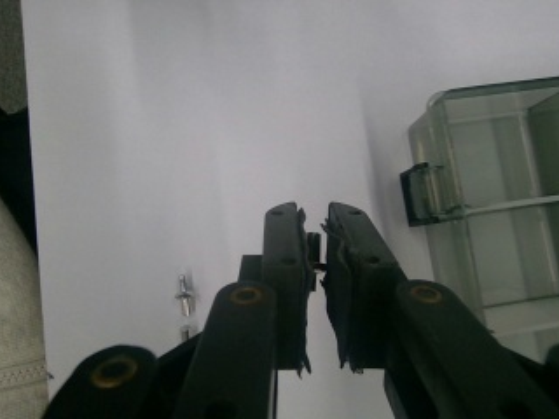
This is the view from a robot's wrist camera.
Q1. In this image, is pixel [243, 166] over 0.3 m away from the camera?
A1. nope

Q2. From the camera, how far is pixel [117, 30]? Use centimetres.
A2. about 19.1 cm

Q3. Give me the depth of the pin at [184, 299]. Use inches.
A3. about 7.0 in

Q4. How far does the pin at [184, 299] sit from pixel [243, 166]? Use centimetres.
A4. about 6.9 cm

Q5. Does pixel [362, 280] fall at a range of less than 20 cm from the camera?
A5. yep

